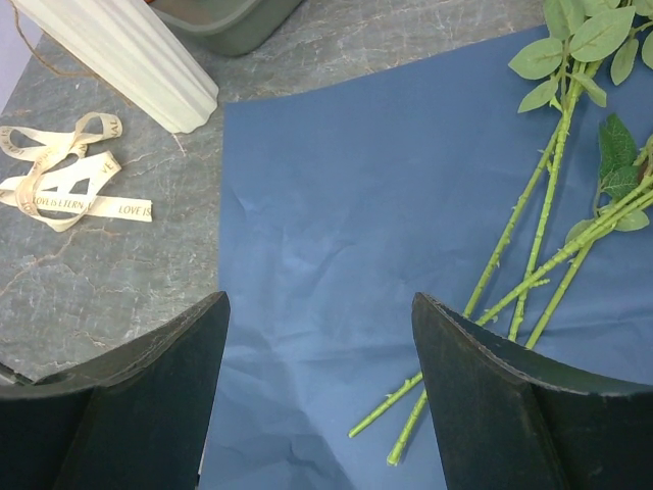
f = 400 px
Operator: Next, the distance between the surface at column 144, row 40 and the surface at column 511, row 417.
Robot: 41.8cm
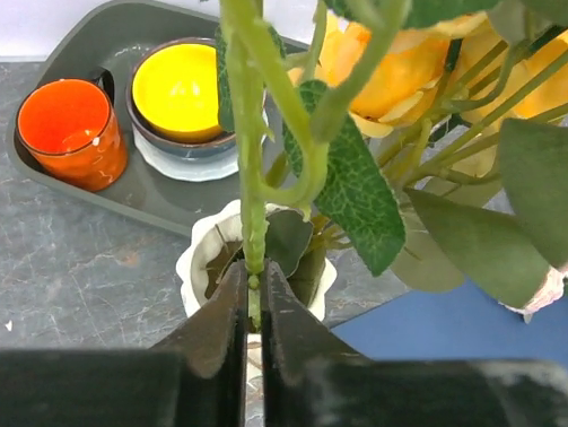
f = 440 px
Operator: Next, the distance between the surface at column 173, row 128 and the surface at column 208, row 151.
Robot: 4.1cm
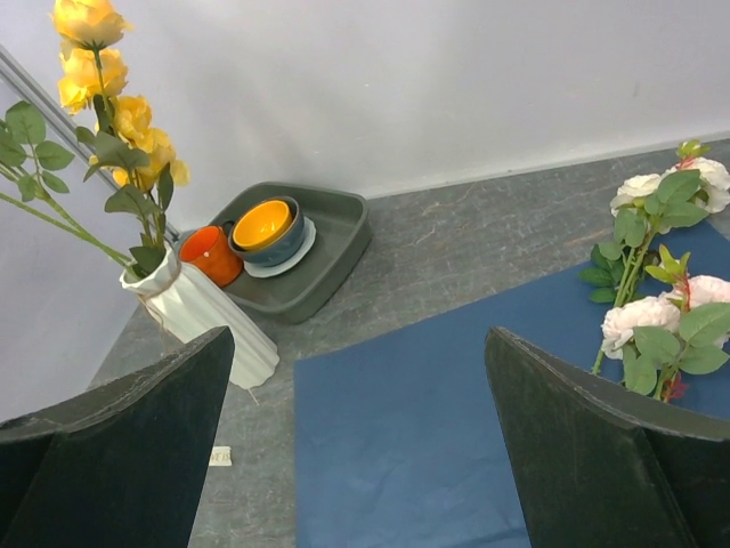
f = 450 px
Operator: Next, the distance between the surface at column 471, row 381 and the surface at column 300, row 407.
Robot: 22.9cm
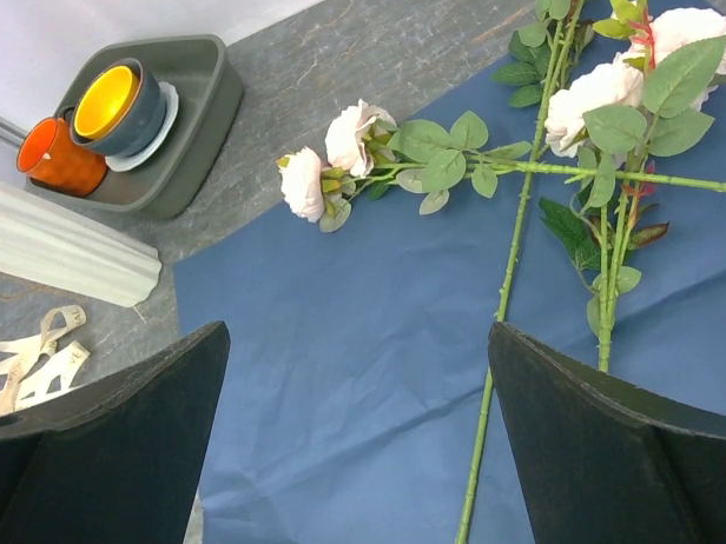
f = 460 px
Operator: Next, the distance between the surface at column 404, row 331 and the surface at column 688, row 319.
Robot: 19.8cm
